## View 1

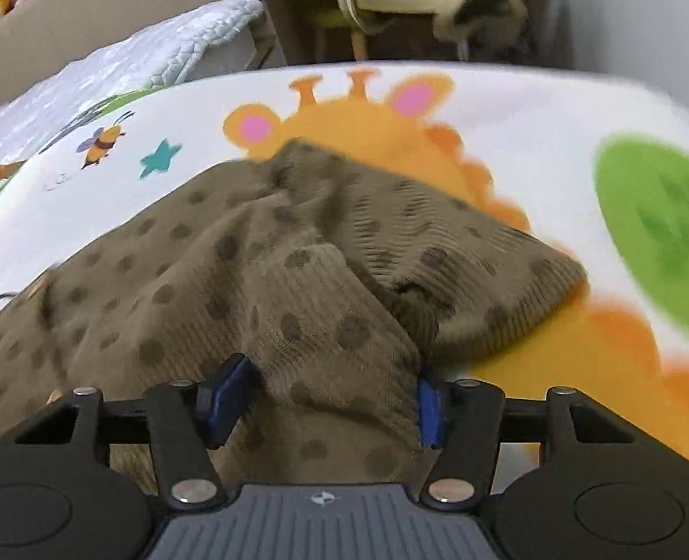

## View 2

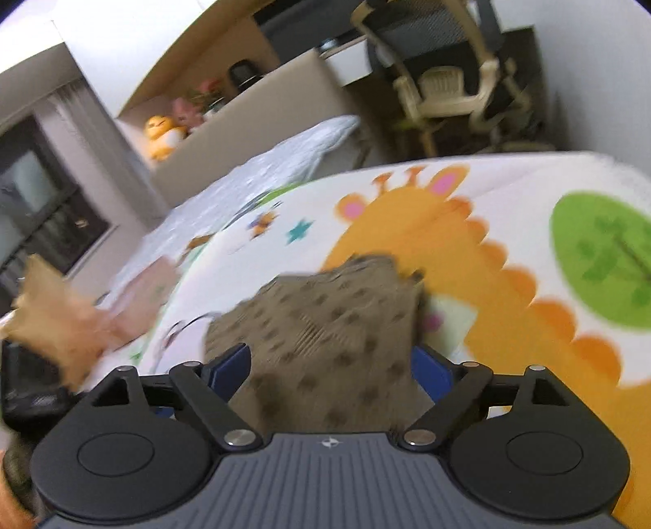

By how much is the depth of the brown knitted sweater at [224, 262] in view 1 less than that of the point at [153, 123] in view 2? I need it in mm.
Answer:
1507
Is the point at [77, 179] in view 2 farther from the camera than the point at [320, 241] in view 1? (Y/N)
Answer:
Y
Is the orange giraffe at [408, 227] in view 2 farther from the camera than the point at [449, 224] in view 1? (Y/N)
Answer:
Y
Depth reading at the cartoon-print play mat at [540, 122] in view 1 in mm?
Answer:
230
